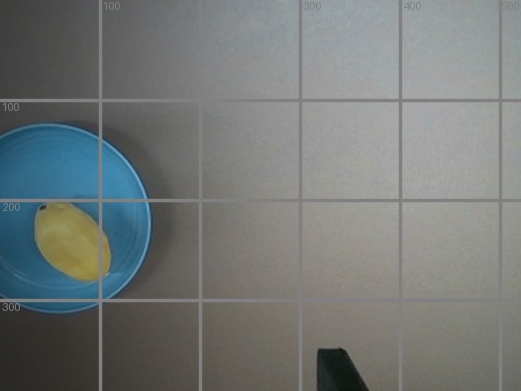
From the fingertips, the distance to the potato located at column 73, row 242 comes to 15.0 inches.
